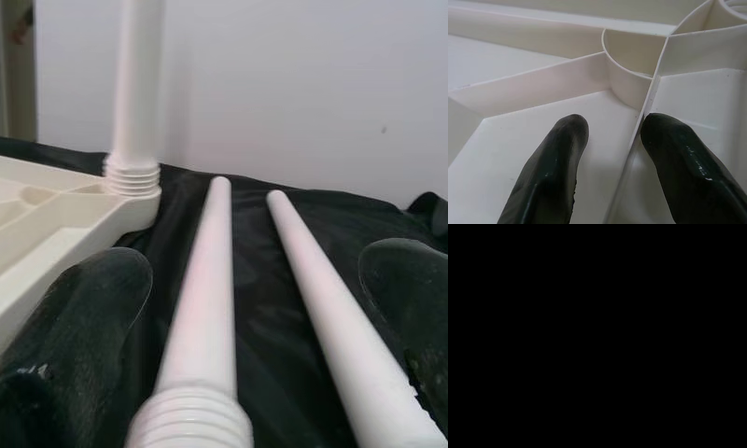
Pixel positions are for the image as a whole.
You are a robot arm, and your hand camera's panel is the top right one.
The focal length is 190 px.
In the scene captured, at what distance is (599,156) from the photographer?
0.368 ft

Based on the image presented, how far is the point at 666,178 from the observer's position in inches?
2.87

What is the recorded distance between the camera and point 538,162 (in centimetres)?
6.2

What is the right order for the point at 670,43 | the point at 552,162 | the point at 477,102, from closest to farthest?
the point at 552,162 → the point at 670,43 → the point at 477,102

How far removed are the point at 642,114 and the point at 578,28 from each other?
0.08 metres

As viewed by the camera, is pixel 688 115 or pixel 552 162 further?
pixel 688 115

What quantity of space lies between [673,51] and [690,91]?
26 millimetres

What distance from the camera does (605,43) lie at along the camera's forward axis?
12.2cm

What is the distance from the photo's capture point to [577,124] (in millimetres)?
87

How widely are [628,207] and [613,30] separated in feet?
0.32

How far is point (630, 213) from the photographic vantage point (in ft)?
0.28

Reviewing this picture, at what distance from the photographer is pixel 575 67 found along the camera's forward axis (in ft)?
0.41

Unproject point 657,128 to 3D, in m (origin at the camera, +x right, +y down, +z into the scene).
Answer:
(0.025, 0.008, 0.080)

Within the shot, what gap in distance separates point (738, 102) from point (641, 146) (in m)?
0.06

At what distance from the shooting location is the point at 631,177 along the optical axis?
93 millimetres

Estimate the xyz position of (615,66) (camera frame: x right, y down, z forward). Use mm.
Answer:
(9, -26, 113)
